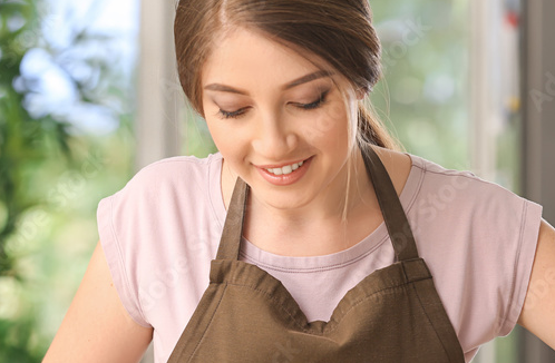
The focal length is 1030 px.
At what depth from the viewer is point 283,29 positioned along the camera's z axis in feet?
4.21

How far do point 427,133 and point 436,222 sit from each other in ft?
5.80

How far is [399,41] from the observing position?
3203 mm

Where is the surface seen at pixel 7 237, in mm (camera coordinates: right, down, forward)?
(-771, 161, 2948)

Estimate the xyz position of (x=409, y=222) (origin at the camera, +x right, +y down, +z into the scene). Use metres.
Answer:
(0.19, 0.06, 1.50)

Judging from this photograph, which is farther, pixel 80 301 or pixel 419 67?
pixel 419 67

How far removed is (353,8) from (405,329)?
0.43 metres

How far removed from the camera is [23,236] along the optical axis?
2990 mm

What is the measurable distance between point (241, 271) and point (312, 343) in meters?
0.15

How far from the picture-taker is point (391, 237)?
1.48 m

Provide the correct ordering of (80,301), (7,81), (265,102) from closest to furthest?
(265,102) < (80,301) < (7,81)

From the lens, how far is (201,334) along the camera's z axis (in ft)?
4.58

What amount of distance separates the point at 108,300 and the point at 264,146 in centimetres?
38

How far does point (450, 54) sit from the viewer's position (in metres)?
3.23

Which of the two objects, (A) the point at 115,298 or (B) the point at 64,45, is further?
(B) the point at 64,45

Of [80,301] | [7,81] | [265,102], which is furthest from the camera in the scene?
[7,81]

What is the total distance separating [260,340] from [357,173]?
0.33 metres

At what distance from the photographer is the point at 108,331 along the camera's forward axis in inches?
58.5

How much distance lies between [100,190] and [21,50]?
0.47m

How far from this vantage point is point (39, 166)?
3.02m

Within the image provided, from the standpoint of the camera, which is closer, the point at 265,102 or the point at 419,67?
the point at 265,102

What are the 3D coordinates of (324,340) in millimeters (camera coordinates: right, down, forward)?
(62, 209, 1347)

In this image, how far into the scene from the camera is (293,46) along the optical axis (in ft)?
4.21
